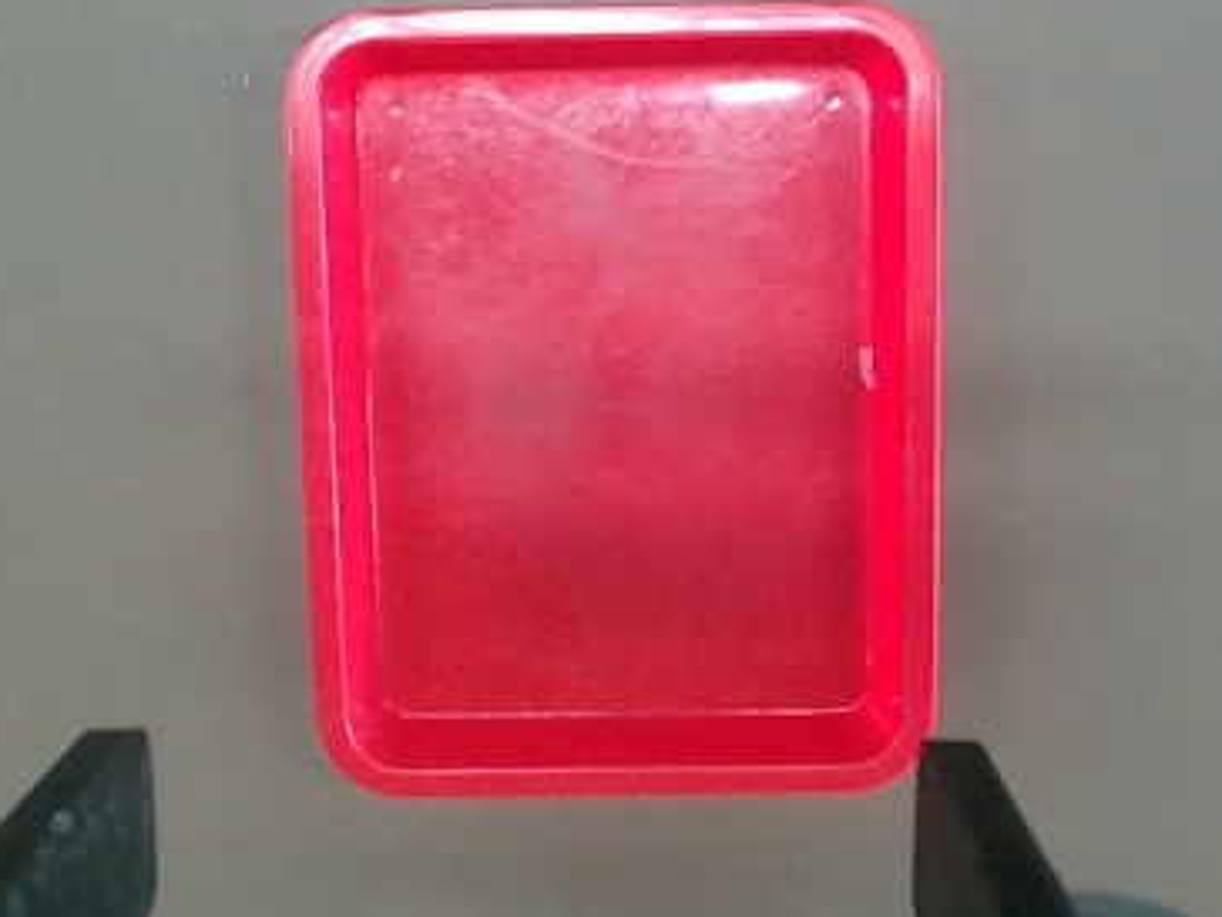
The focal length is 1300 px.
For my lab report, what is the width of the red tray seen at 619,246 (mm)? Approximately 263 millimetres
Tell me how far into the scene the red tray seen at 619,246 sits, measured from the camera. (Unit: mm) Approximately 560 millimetres
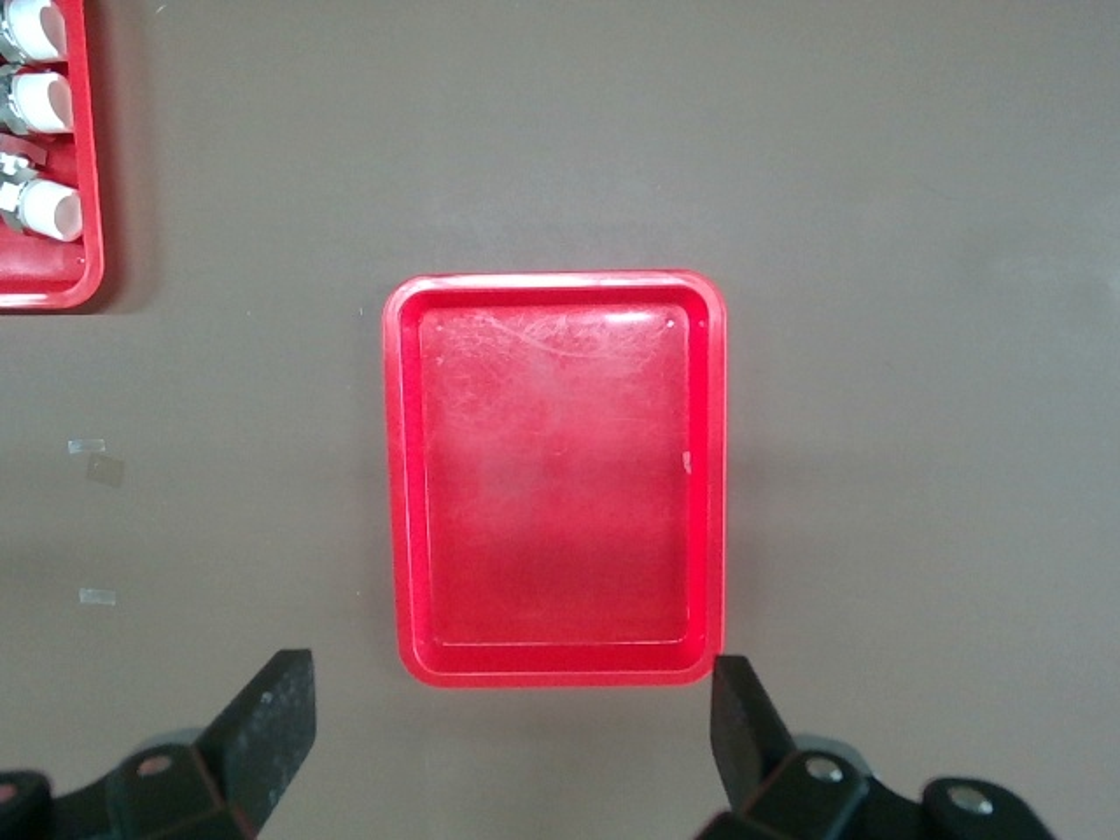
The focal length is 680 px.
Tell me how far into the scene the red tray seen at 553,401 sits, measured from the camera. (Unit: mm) Approximately 556 millimetres
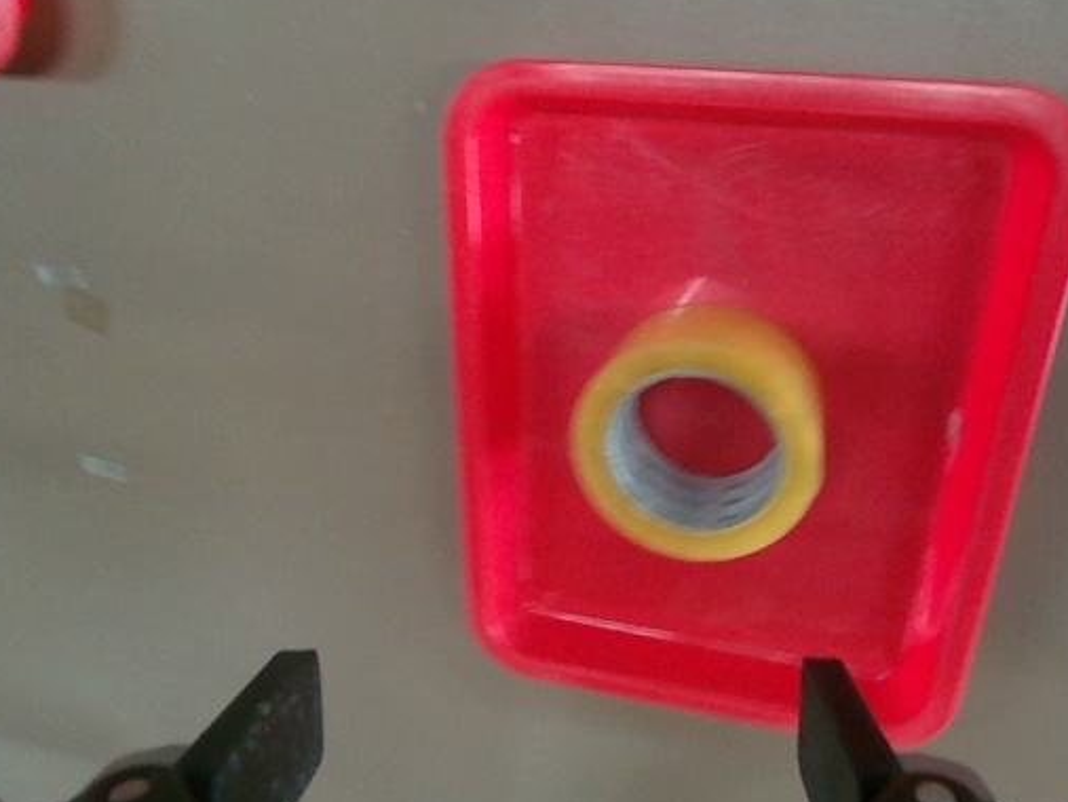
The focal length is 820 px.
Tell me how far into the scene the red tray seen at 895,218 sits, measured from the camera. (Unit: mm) Approximately 355 millimetres
